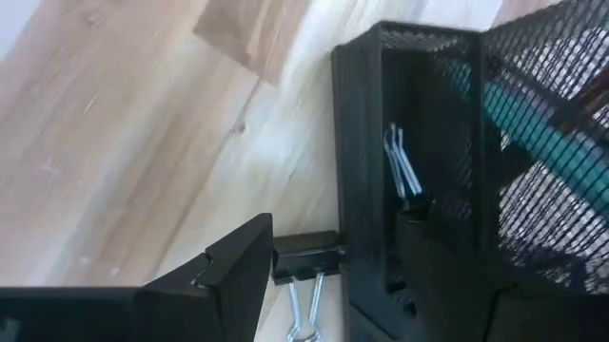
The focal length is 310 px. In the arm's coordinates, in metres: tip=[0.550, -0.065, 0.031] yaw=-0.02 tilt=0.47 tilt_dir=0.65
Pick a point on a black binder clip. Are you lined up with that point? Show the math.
Black binder clip: at (307, 258)
Spot straight below the gripper: (297, 207)
Offset right in the image ≈ 0.002 m
Offset up in the image ≈ -0.022 m
Image right, in the arm's axes = (cos(yaw), sin(yaw)) = (cos(-0.02), sin(-0.02)) = (1.000, -0.020)
Image up, in the arm's axes = (-sin(yaw), cos(yaw)) = (0.020, 1.000)
Move = offset right * image right + offset up * image up = 0.002 * (1.000, -0.020) + (-0.022) * (0.020, 1.000) = (0.002, -0.022) m
Target = tip + move = (0.550, -0.065) + (0.002, -0.022) = (0.552, -0.087) m
Distance to move = sqrt(0.002^2 + (-0.022)^2) = 0.022 m
Lined up (within 0.02 m)? 0.022 >= 0.02, so no
